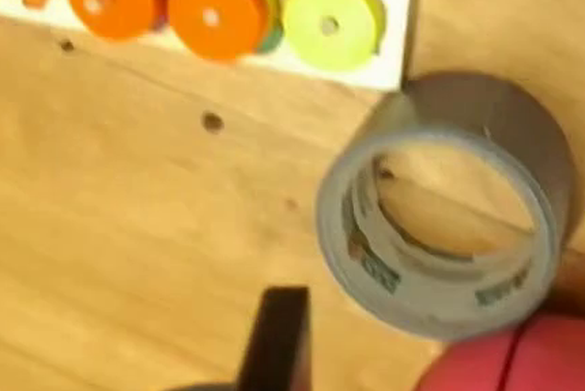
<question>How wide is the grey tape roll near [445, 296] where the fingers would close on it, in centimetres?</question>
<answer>8.4 cm</answer>
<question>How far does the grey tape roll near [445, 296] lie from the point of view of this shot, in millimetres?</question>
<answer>367 mm</answer>
